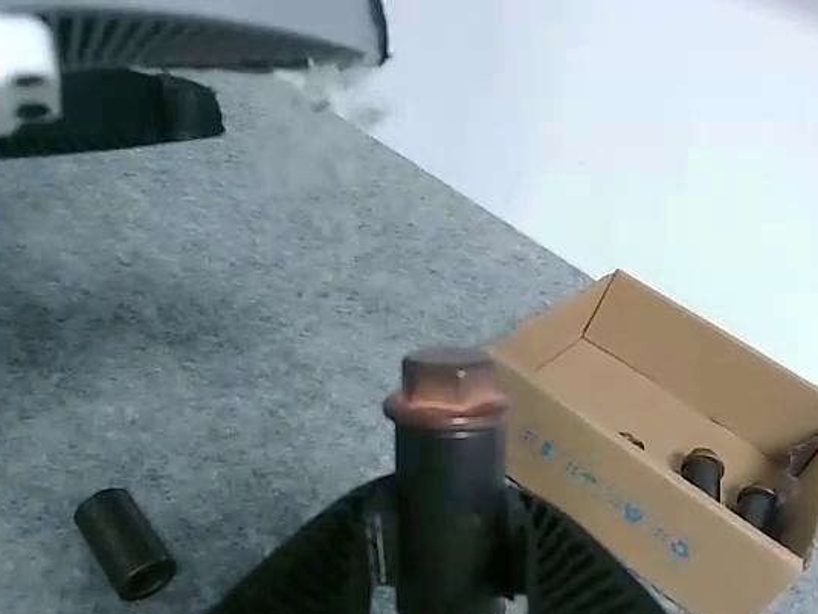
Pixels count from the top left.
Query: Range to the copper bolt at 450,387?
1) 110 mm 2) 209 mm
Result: 1) 110 mm
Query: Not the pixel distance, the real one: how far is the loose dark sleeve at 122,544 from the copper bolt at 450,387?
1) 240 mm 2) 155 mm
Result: 2) 155 mm
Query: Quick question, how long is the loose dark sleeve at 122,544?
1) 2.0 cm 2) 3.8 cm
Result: 2) 3.8 cm
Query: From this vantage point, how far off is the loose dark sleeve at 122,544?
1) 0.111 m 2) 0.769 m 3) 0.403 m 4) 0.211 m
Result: 4) 0.211 m
